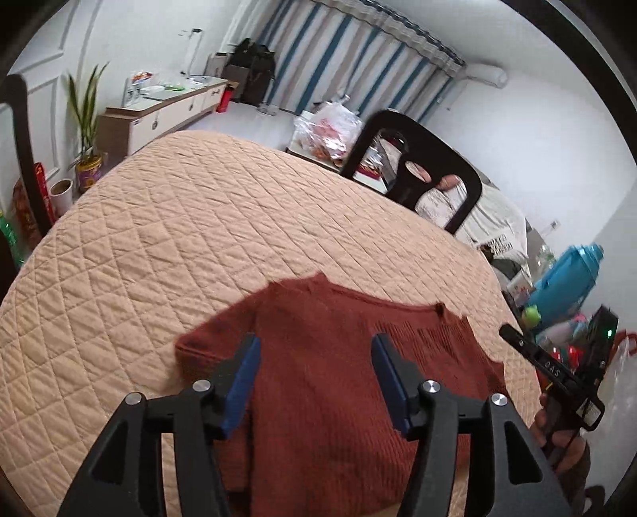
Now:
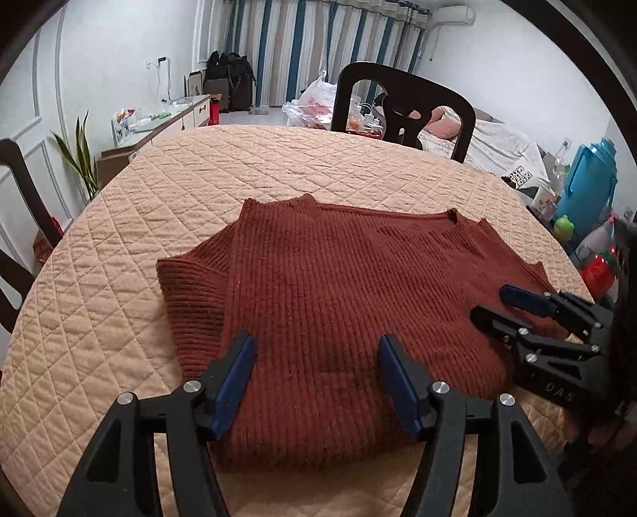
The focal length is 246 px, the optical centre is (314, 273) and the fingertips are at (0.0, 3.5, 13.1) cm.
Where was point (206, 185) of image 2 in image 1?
[218, 225]
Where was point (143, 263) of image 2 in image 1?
[146, 318]
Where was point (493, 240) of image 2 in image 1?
[468, 340]
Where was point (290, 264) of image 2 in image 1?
[306, 362]
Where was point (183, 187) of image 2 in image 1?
[193, 219]
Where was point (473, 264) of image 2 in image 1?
[448, 367]
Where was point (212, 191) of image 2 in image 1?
[224, 237]
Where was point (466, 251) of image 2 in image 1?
[444, 352]
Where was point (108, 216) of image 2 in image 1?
[105, 230]
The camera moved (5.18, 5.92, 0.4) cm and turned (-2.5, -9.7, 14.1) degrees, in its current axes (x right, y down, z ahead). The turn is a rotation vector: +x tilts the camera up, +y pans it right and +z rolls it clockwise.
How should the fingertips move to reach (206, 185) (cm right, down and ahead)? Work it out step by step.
Match in image 1: (218, 225)
Lens distortion: too large to triangulate
Depth ~ 24.2 cm
Right of the camera ~ -12.0 cm
Down from the camera ~ -9.9 cm
Offset = (right, down, depth) - fingertips = (-12.0, -9.9, 24.2) - (0.0, 3.5, 13.1) = (-12.0, -13.4, 11.1) cm
If I closed now, would that point be between the fingertips? no
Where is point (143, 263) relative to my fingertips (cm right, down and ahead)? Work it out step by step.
Match in image 1: (146, 318)
Lens distortion: too large to triangulate
Depth ~ 16.2 cm
Right of the camera ~ -13.7 cm
Down from the camera ~ -0.8 cm
Offset = (right, down, depth) - fingertips = (-13.7, -0.8, 16.2) - (0.0, 3.5, 13.1) = (-13.7, -4.3, 3.1) cm
If I closed now, would that point be between the fingertips? no
